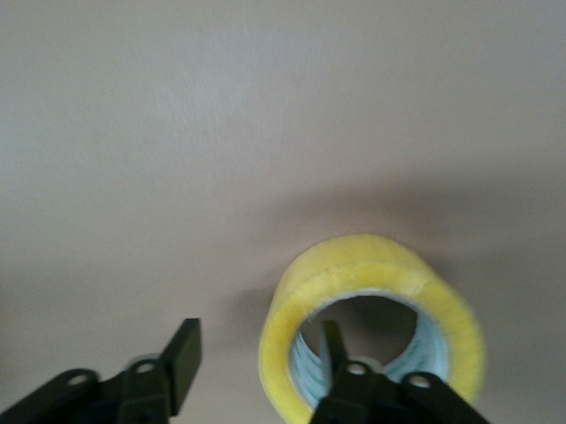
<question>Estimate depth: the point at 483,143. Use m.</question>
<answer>0.199</answer>
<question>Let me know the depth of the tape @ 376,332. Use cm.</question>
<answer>22.4</answer>
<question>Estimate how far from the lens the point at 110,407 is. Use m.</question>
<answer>0.103</answer>
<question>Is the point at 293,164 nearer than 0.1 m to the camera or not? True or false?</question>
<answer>False</answer>
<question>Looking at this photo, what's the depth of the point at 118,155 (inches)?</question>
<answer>8.9</answer>
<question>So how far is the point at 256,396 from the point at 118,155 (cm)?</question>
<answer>19.5</answer>
